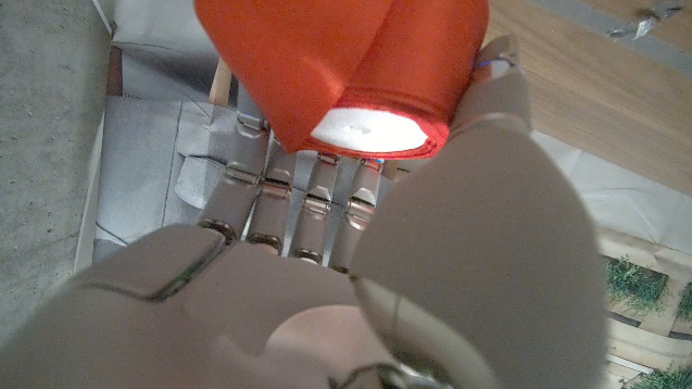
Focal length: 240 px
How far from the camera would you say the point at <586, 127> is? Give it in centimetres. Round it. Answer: approx. 39 centimetres
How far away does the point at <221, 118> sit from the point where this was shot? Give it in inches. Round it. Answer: approx. 18 inches
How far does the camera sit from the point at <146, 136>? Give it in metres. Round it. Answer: approx. 0.44 metres
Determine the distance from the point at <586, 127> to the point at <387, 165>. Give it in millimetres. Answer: approx. 308 millimetres
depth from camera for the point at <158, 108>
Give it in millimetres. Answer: approx. 430 millimetres
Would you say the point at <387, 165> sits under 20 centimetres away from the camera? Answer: no
